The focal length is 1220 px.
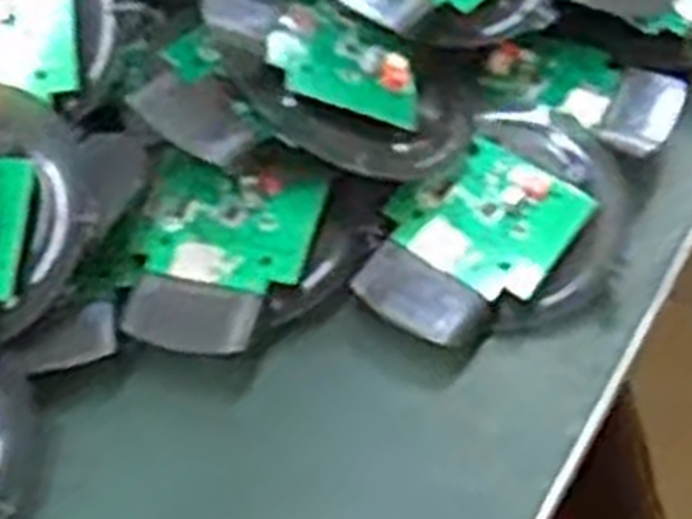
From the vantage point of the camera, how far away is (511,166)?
1.410 ft

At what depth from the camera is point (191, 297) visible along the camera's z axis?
0.399 meters

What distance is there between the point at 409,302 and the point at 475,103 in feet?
0.292

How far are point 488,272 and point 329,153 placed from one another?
0.067 m

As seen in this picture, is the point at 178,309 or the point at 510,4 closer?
the point at 178,309

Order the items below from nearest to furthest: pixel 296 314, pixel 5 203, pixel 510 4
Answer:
pixel 5 203 → pixel 296 314 → pixel 510 4

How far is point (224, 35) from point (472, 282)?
0.116 meters

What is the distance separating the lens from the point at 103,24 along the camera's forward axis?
0.420 m

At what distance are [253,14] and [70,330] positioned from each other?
119mm

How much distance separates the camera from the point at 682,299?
1301mm

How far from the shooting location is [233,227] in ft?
1.365

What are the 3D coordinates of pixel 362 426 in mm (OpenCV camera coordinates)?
(5, 53, 396)

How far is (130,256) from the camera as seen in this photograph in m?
0.413

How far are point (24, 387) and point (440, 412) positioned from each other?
13.1 centimetres

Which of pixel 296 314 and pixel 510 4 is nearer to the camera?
pixel 296 314

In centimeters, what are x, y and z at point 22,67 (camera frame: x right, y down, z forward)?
(-11.0, -6.5, 41.1)

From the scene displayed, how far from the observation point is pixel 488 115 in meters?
0.447

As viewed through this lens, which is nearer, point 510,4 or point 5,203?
point 5,203

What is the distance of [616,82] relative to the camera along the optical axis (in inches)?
18.39

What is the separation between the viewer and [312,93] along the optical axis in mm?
400

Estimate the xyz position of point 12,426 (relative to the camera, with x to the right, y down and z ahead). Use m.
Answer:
(-0.101, 0.051, 0.374)

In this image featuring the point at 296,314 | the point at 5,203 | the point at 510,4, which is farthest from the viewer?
the point at 510,4

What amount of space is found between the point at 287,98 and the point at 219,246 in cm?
5.6
